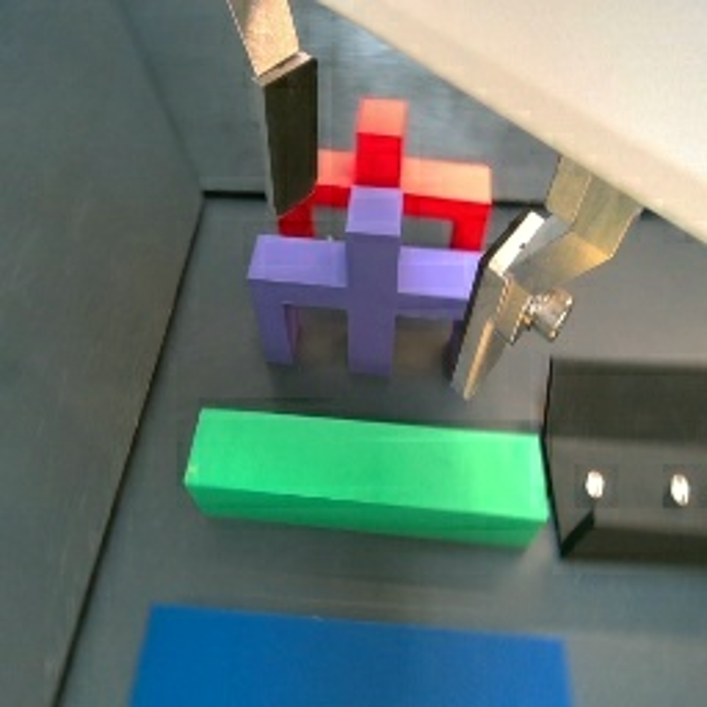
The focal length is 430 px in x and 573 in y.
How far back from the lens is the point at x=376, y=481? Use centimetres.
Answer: 23.8
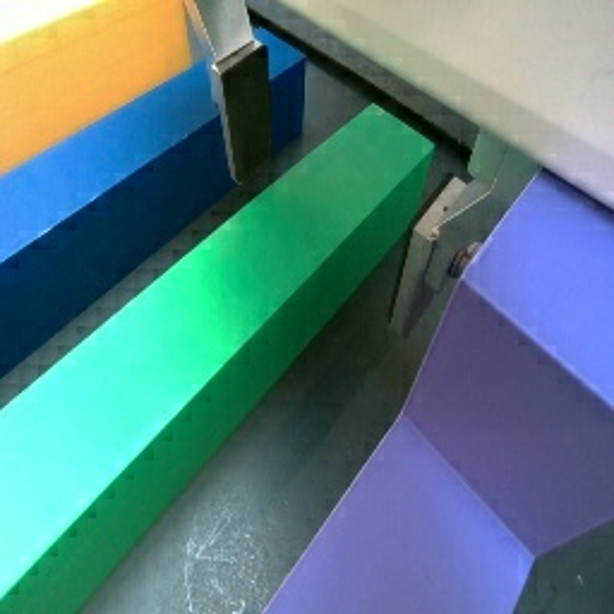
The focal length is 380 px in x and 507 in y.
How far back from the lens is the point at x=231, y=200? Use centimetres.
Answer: 20.7
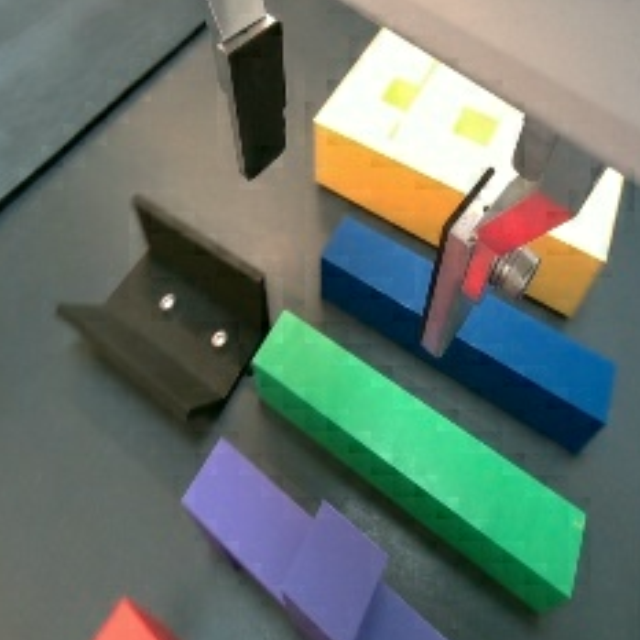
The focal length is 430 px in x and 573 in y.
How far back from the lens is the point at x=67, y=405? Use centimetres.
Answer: 30.1
